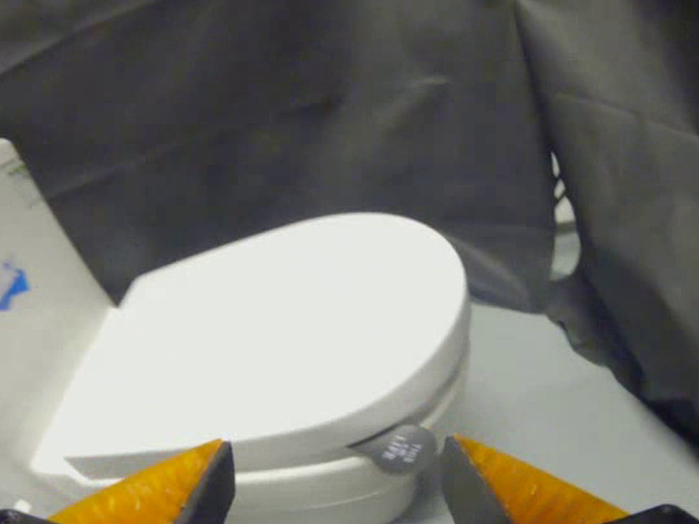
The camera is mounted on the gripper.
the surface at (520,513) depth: 8.6 centimeters.
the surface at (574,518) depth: 7.9 centimeters.
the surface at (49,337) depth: 38.5 centimeters.
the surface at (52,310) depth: 40.9 centimeters.
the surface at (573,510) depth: 8.3 centimeters.
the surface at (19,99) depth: 55.3 centimeters.
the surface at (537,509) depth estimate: 8.7 centimeters.
